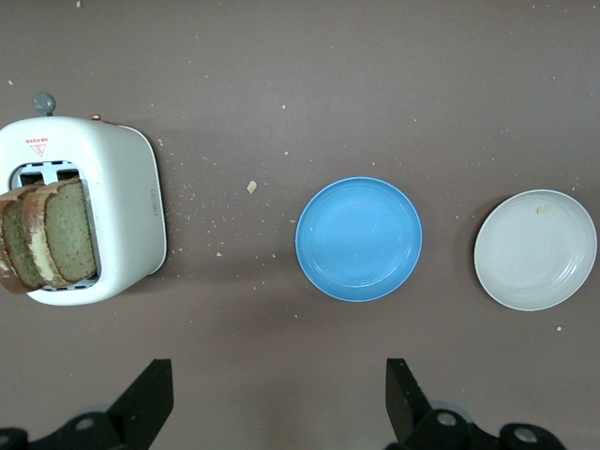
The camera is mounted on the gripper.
1. Roughly how long would you say the slice at [54, 216] is? Answer in millimeters. Just the number.
103
2. How broad is the blue plate? Answer in millimeters. Just the number.
198
3. The brown crust at [13, 283] from the toaster at [49, 149], distance? Answer in millimeters. Just the number.
150
4. What's the z-distance of the brown crust at [13, 283] from the camera? Answer in millimeters. Just the number.
356
5. the depth at the toaster? Answer in millimeters. Just the number.
401
